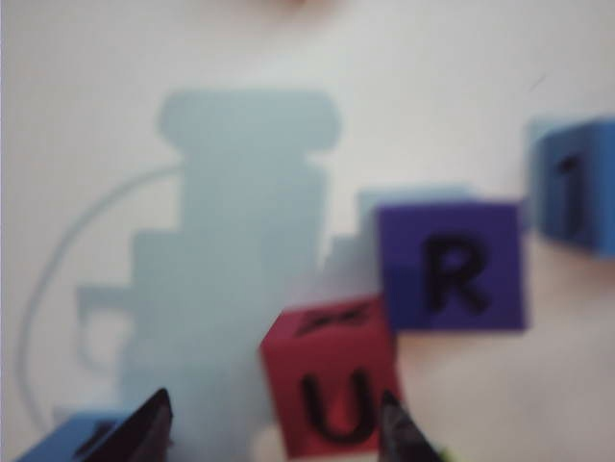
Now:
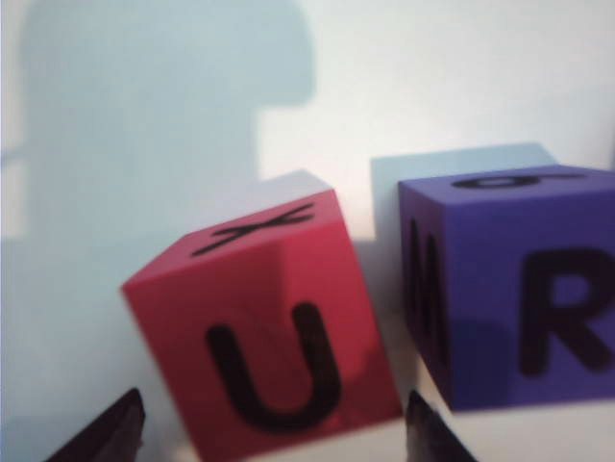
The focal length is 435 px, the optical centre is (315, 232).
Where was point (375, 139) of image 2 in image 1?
[365, 173]
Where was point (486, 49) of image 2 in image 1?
[434, 113]
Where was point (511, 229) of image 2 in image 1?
[428, 218]
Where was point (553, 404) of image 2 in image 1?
[469, 330]
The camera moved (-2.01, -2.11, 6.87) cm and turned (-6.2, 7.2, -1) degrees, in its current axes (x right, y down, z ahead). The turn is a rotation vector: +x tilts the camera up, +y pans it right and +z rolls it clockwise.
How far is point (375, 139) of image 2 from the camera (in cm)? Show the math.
Same point in image 1: (365, 173)
Lens distortion: small
Corrected for the turn = (365, 173) rotated by (6.2, -7.2, 1) degrees = (312, 125)
Parallax in x = 312 - 375 = -63 px
Pixels from centre = 312 - 315 = -3 px
Depth = (focal length * move right - pixels from centre * move ahead) / parallax = (435 * (-2.01) - (-3) * 6.87) / (-63) = (-874.35 - (-20.61)) / (-63) = -853.74 / (-63) = 13.6 cm
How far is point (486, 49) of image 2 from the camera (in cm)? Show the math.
Same point in image 1: (434, 113)
Lens distortion: small
Corrected for the turn = (434, 113) rotated by (6.2, -7.2, 1) degrees = (382, 66)
Parallax in x = 382 - 486 = -104 px
Pixels from centre = 382 - 315 = 67 px
Depth = (focal length * move right - pixels from centre * move ahead) / parallax = (435 * (-2.01) - 67 * 6.87) / (-104) = (-874.35 - 460.29) / (-104) = -1334.64 / (-104) = 12.8 cm
